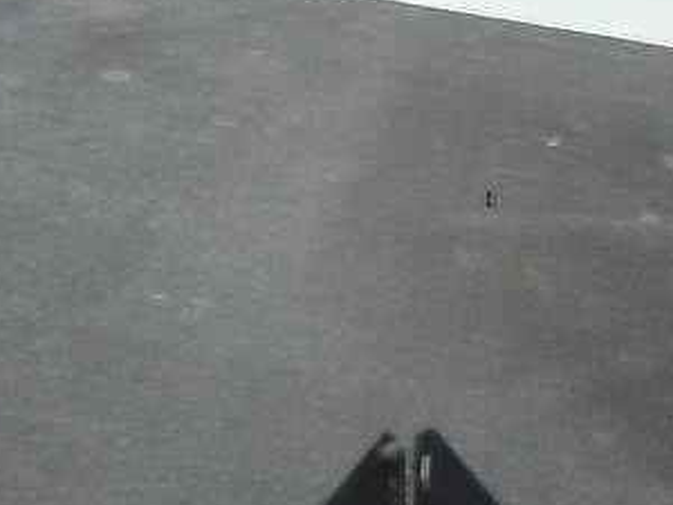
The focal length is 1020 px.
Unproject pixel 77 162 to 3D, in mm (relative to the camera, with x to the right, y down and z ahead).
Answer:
(-113, -40, 456)

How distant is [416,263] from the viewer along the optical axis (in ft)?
1.34

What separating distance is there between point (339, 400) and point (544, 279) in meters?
0.12

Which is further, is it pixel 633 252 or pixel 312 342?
pixel 633 252

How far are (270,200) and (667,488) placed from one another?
0.682 feet

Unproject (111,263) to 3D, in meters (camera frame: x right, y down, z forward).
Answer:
(-0.084, 0.004, 0.390)

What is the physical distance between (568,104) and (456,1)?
15.5 centimetres

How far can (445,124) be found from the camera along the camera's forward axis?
53.2 cm

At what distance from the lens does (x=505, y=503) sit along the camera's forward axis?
300 millimetres

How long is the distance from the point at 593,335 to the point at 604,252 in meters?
0.07

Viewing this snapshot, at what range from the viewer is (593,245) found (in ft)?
1.43

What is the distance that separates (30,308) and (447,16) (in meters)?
0.42

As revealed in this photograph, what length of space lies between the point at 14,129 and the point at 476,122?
0.756 feet

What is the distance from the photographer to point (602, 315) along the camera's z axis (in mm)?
391

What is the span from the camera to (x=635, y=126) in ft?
1.82

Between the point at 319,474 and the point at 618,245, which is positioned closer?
the point at 319,474

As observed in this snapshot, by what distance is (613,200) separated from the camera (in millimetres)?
473

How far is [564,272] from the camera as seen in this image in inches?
16.32

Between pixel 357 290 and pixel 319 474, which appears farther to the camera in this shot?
pixel 357 290

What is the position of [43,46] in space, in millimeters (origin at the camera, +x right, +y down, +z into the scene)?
(-160, -114, 571)

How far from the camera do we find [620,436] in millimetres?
330

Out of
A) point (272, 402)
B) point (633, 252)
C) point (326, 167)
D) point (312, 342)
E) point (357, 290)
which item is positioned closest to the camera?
point (272, 402)

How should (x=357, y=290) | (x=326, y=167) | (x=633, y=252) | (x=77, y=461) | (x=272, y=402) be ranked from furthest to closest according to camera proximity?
(x=326, y=167), (x=633, y=252), (x=357, y=290), (x=272, y=402), (x=77, y=461)
